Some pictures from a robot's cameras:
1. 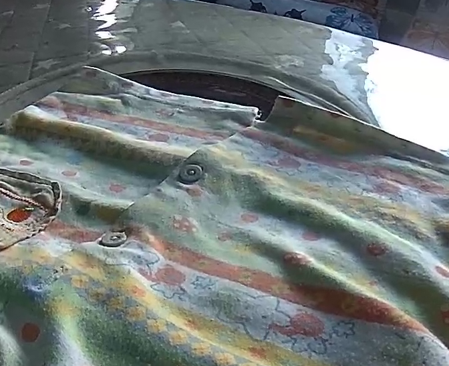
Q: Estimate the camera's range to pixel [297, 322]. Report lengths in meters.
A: Roughly 0.196 metres
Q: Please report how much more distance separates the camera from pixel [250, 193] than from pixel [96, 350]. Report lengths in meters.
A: Roughly 0.105 metres
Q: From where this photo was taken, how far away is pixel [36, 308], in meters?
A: Roughly 0.182 metres
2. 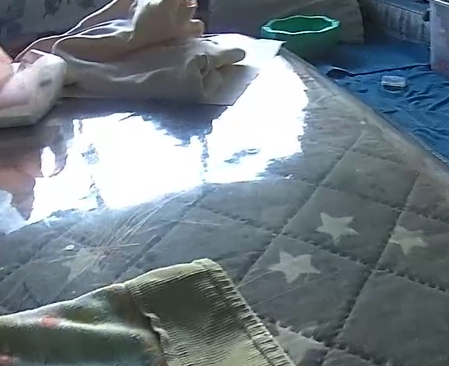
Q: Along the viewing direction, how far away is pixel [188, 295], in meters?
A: Roughly 0.197 metres
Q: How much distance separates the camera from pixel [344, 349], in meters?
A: Roughly 0.183 metres
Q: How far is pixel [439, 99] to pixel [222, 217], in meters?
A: Roughly 1.175 metres
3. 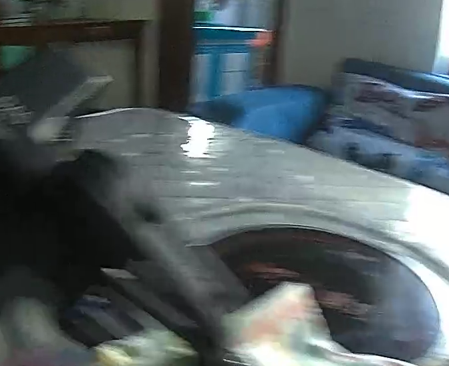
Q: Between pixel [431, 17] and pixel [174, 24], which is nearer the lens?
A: Pixel [431, 17]
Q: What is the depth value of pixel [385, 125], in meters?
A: Roughly 1.871 metres
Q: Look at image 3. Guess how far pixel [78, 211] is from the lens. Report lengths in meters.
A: Roughly 0.166 metres
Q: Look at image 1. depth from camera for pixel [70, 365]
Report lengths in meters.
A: Roughly 0.166 metres
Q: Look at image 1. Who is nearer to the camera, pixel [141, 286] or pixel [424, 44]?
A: Pixel [141, 286]
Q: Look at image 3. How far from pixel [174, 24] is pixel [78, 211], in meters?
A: Roughly 2.956 metres
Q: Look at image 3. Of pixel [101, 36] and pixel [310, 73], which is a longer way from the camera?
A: Pixel [101, 36]
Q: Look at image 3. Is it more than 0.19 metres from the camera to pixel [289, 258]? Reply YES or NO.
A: YES
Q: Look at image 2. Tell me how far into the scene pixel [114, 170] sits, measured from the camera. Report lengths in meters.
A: Roughly 0.323 metres
